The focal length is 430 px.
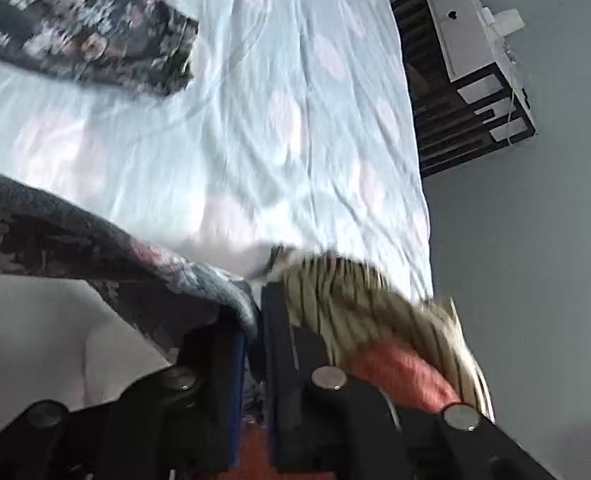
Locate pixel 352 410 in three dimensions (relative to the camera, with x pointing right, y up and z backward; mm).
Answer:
(11, -31, -74)

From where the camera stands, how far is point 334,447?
0.07 m

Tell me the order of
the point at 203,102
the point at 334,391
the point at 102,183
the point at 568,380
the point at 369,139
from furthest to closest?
the point at 568,380
the point at 369,139
the point at 203,102
the point at 102,183
the point at 334,391

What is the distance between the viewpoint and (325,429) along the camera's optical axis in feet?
0.25

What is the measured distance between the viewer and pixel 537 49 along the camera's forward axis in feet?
4.10

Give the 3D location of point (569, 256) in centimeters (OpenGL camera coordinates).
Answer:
(82.1, -7.6, -110.6)

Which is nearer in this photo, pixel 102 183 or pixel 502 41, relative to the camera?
pixel 102 183

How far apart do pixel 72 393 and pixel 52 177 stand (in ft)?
0.47

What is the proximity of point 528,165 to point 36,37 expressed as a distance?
1.38 metres

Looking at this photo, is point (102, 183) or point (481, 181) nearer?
point (102, 183)

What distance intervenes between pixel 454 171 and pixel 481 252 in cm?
30.8

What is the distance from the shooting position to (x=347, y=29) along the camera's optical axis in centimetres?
63.8

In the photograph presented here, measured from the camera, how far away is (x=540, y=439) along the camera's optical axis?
1.04 metres

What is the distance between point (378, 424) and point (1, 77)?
1.011 ft

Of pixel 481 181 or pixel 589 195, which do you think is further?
pixel 481 181

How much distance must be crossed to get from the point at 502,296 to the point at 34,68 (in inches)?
52.13

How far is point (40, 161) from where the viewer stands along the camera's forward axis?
0.25m

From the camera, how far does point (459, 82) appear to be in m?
1.07

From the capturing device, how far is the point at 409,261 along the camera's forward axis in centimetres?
59.1

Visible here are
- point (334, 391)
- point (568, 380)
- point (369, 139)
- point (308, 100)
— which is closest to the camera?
point (334, 391)

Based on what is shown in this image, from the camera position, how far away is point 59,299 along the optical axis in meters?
0.24

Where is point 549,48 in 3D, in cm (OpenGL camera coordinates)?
(91.2, 62.5, -121.6)

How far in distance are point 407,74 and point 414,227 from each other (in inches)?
31.20
